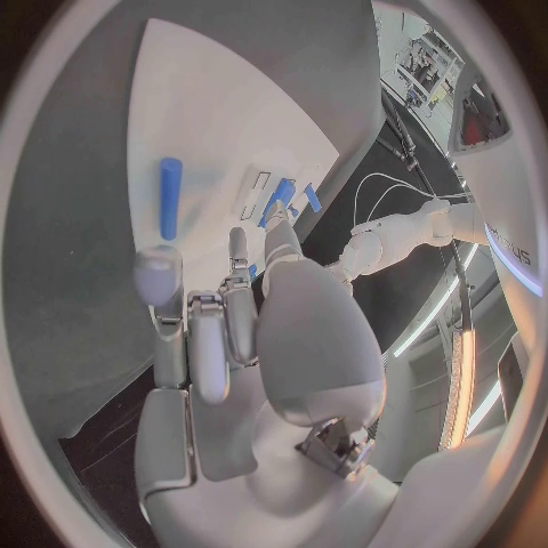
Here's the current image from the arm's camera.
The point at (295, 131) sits 14.6cm from the camera.
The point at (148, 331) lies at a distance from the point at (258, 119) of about 28.0cm.
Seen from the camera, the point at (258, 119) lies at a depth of 10.3cm.
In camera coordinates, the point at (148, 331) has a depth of 20.4cm.
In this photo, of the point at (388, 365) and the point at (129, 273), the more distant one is the point at (388, 365).
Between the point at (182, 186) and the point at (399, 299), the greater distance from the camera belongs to the point at (399, 299).
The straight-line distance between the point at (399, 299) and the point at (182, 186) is 128.4cm.
